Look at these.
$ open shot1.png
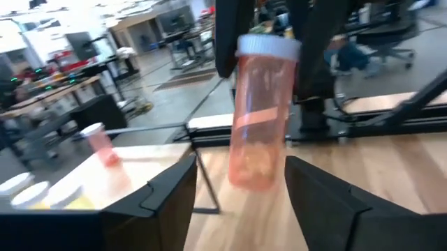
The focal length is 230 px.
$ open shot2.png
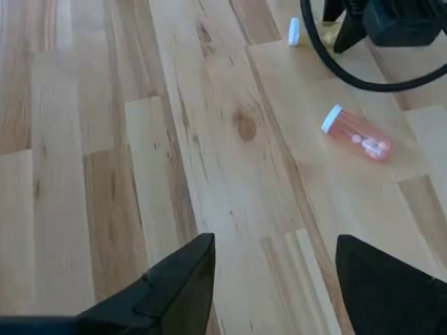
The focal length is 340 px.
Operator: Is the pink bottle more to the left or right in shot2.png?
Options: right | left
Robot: right
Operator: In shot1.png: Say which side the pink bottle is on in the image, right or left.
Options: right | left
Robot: left
